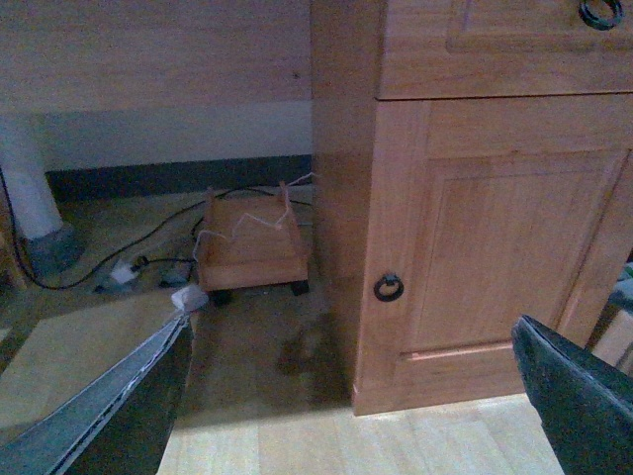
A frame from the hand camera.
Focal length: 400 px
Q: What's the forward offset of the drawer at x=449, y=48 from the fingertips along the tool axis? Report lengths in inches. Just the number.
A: 13.4
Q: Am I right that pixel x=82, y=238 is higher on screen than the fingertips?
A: yes
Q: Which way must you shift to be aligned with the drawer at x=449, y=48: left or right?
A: right
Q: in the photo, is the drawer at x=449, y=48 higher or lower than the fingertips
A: higher
